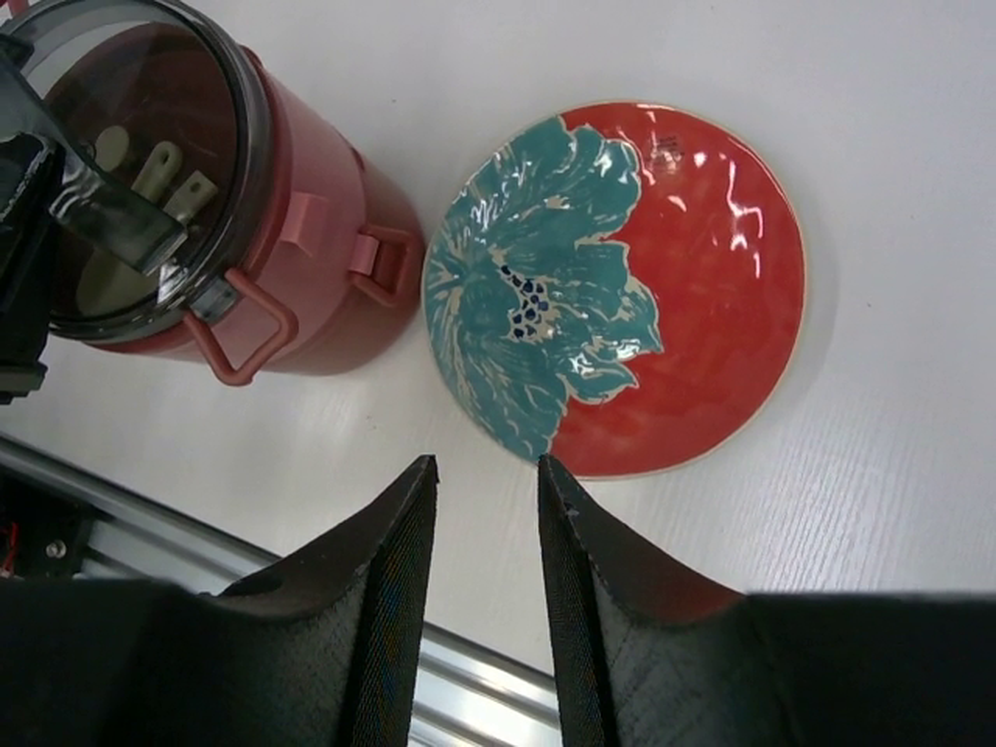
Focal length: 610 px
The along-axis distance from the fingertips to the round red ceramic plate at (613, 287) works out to 188 mm.
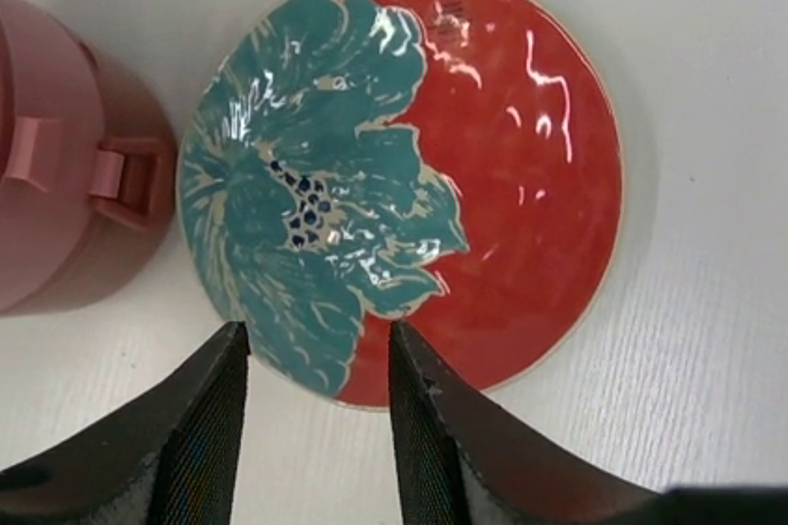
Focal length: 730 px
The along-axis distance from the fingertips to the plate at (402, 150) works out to 185 mm.
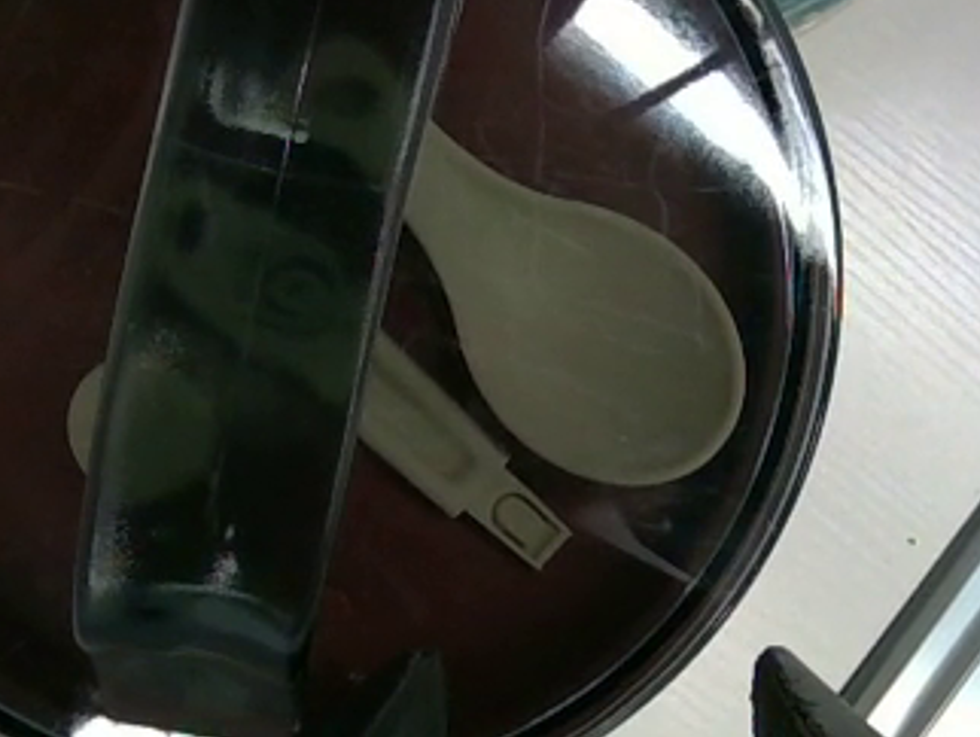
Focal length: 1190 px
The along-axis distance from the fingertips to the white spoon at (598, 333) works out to 43 mm.
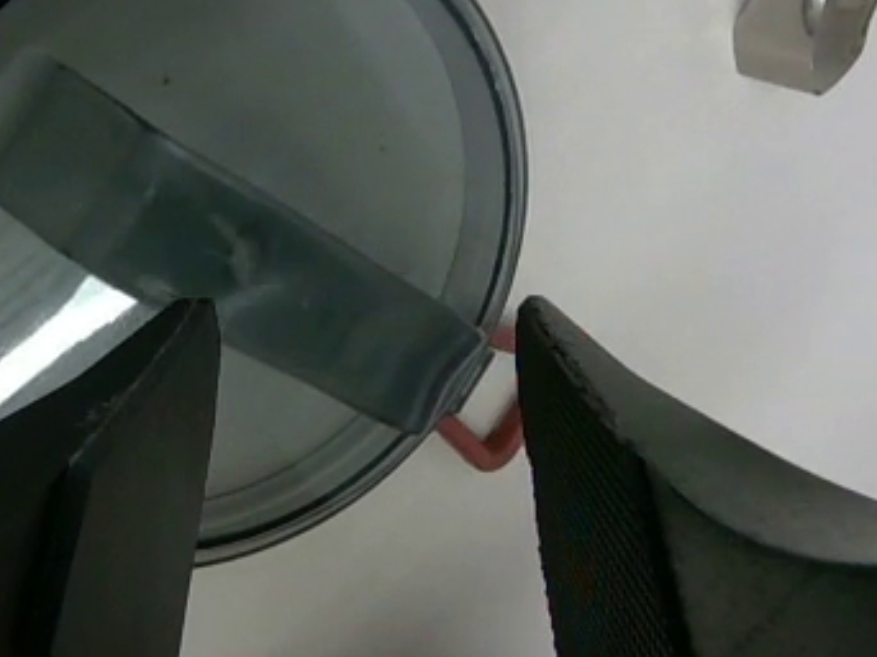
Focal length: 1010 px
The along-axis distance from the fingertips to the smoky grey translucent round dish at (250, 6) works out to 73 mm.
